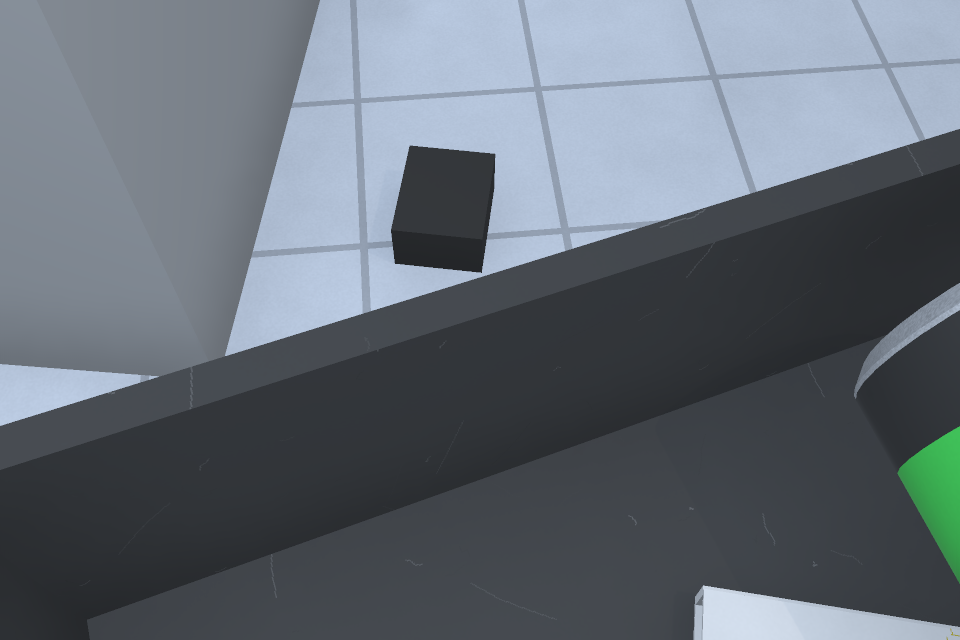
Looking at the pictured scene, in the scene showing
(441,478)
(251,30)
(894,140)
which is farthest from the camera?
(894,140)

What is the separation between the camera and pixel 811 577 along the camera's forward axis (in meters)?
0.208

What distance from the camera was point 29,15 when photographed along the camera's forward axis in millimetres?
141

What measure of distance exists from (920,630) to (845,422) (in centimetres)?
5.4

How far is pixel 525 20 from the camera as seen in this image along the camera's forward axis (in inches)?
12.33

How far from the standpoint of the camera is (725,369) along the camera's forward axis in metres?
0.221

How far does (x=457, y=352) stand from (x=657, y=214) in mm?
121

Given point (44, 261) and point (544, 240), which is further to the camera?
point (544, 240)

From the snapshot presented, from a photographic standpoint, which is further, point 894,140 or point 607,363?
point 894,140

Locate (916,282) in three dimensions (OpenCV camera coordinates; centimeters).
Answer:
(10.4, -0.9, 22.1)

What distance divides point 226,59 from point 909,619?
20.0 cm

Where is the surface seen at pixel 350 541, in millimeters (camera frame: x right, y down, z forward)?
(-30, 51, 212)

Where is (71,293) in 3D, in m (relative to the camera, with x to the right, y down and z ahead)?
(-0.092, -0.006, 0.208)

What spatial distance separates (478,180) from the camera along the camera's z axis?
255mm

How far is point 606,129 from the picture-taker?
11.27 inches

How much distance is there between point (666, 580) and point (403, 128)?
15.6 centimetres

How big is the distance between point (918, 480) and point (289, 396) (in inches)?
4.50

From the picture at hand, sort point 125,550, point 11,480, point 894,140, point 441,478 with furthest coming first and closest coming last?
point 894,140, point 441,478, point 125,550, point 11,480

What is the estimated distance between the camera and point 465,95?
0.294 metres

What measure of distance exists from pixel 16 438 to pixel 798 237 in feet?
0.471

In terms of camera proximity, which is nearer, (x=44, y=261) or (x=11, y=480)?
(x=11, y=480)

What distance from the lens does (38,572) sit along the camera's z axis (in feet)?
0.577

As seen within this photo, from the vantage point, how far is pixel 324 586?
206mm
